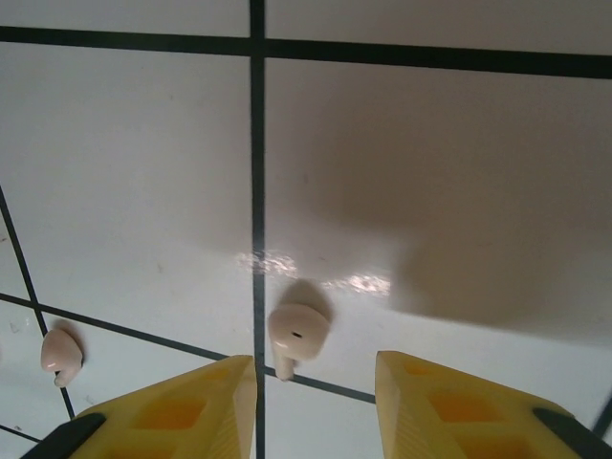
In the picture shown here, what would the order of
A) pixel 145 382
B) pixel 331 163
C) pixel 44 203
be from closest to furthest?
pixel 331 163 → pixel 44 203 → pixel 145 382

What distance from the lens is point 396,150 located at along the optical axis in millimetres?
87

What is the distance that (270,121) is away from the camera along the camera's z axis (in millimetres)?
93

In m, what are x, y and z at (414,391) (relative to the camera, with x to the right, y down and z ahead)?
(0.020, 0.029, 0.069)

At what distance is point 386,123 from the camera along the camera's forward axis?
0.085 m

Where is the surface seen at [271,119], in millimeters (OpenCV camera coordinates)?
(-9, -28, 93)

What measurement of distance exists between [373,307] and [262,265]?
3.4 centimetres

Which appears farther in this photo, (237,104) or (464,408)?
(237,104)

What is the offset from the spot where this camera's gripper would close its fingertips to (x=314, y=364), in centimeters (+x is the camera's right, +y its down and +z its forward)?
(0.1, 0.8, 3.0)

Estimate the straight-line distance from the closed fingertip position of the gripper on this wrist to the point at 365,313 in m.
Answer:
0.024

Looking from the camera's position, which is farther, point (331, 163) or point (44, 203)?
point (44, 203)

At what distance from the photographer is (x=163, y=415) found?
0.070m

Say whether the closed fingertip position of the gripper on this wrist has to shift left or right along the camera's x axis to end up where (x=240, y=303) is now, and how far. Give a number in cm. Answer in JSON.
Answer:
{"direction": "left", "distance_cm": 2.3}

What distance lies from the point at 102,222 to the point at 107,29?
0.058 metres

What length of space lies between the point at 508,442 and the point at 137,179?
10.9 cm

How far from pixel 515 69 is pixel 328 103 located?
3.9 cm

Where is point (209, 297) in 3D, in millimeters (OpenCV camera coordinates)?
(-31, 21, 124)

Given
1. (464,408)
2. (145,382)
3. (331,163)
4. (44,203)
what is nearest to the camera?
(464,408)

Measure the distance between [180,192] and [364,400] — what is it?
0.287ft

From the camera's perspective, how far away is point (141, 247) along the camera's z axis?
12.3 centimetres

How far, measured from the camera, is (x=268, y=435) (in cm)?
14.5

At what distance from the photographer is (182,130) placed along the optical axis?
0.101m

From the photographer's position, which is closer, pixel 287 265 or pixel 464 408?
pixel 464 408

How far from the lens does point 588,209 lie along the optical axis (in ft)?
0.264

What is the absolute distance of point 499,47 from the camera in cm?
7.3

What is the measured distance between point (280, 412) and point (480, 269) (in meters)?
0.089

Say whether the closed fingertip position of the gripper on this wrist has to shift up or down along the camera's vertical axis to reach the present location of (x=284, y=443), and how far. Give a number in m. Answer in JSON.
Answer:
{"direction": "down", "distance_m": 0.046}
